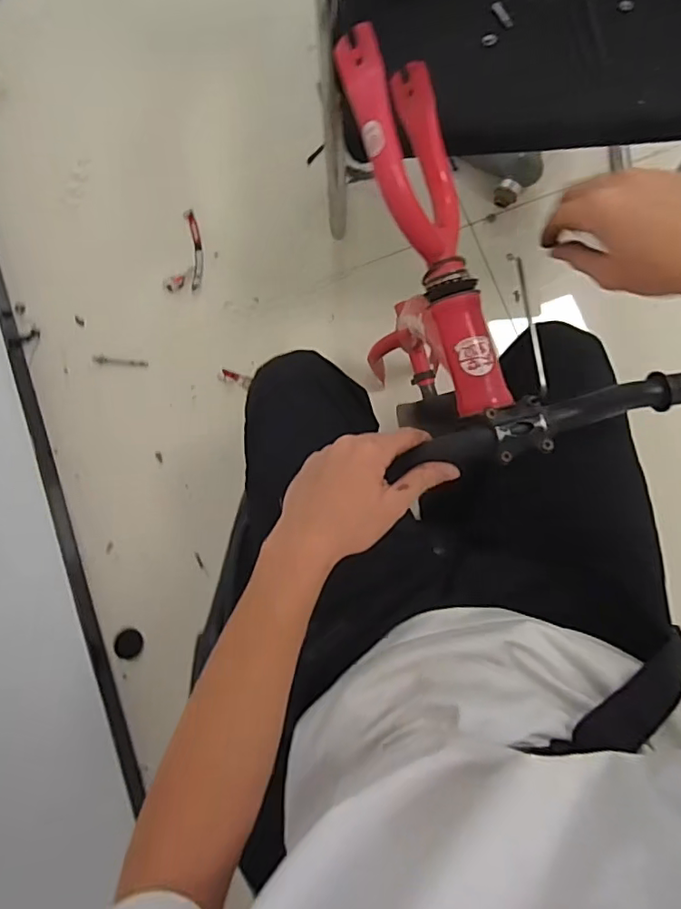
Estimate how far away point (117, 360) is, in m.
1.083
